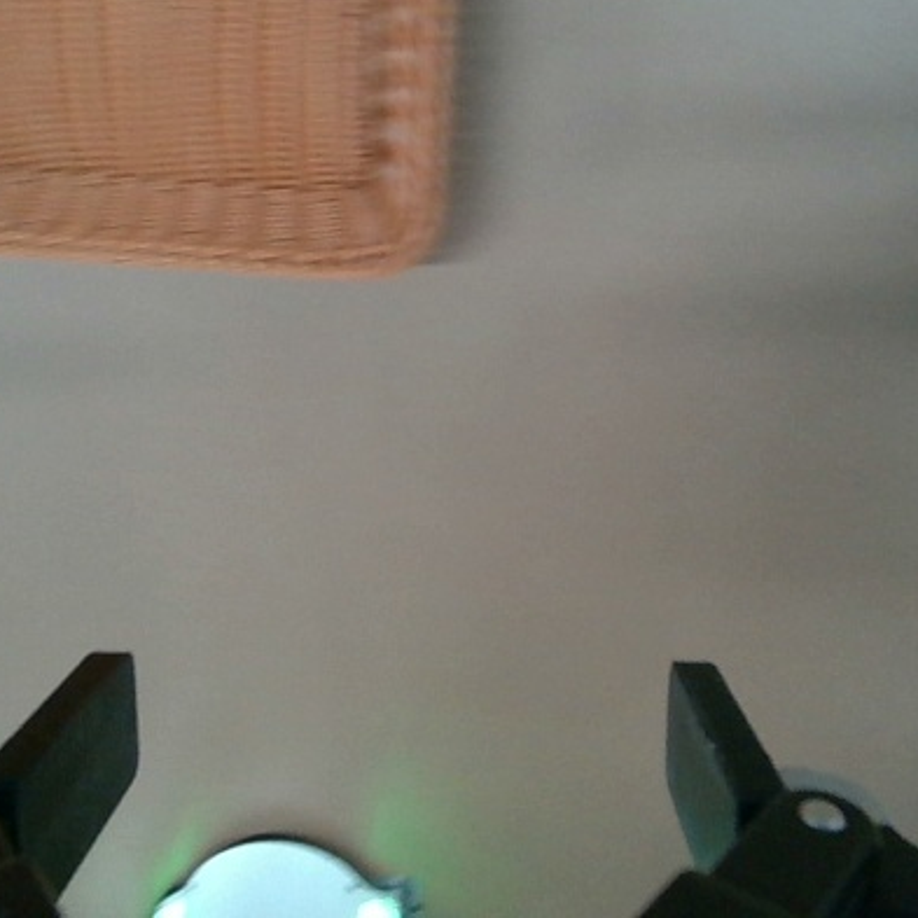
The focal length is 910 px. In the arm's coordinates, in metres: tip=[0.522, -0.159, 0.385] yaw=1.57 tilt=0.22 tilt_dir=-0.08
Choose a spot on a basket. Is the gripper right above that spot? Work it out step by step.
Basket: pixel (122, 29)
Going straight down, the gripper lands at: (452, 271)
Gap right in the image ≈ -0.176 m
Gap up in the image ≈ 0.139 m
Image right, in the arm's axes = (cos(yaw), sin(yaw)) = (cos(1.57), sin(1.57)) = (0.001, 1.000)
Image up, in the arm's axes = (-sin(yaw), cos(yaw)) = (-1.000, 0.001)
Move = gap right * image right + gap up * image up = -0.176 * (0.001, 1.000) + 0.139 * (-1.000, 0.001) = (-0.139, -0.176) m
Goal = tip + move = (0.522, -0.159) + (-0.139, -0.176) = (0.383, -0.335) m
Distance to move = sqrt((-0.139)^2 + (-0.176)^2) = 0.224 m
Lined up (within 0.02 m)? 0.224 >= 0.02, so no
